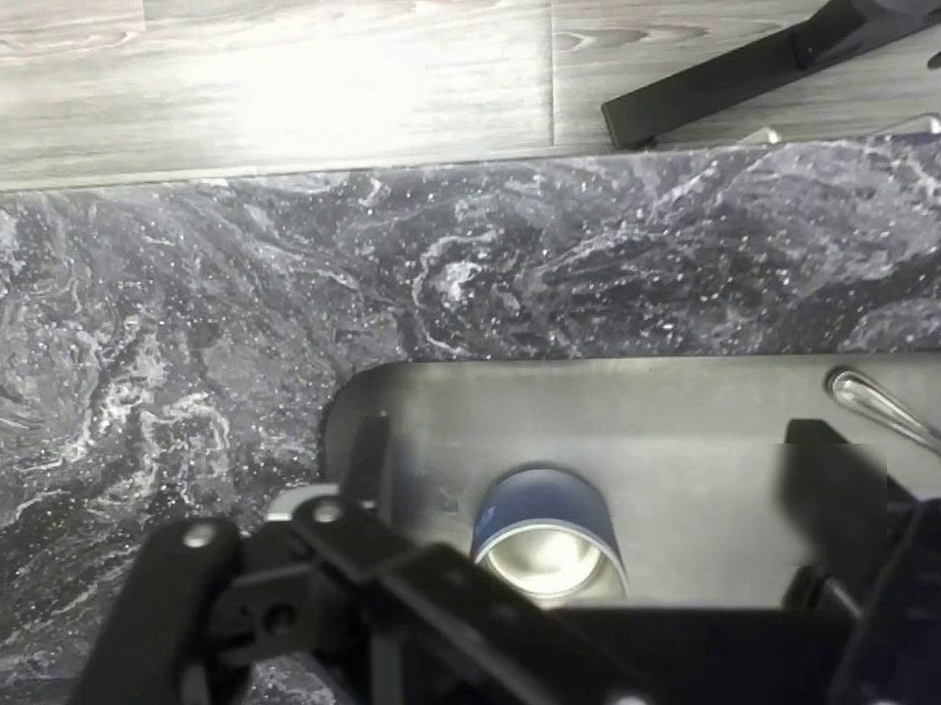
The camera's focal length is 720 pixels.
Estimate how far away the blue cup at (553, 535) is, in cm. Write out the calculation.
Physical span ≈ 8.4 cm
Endpoints: (471, 545), (612, 528)
Span in the image = sqrt((612 - 471)^2 + (545 - 528)^2) = 142 px
Distance = focal length * physical span / span in the image = 720 * 8.4 / 142 = 42.6 cm
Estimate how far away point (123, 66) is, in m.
1.100
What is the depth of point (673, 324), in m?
0.312
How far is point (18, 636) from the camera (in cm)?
39.1
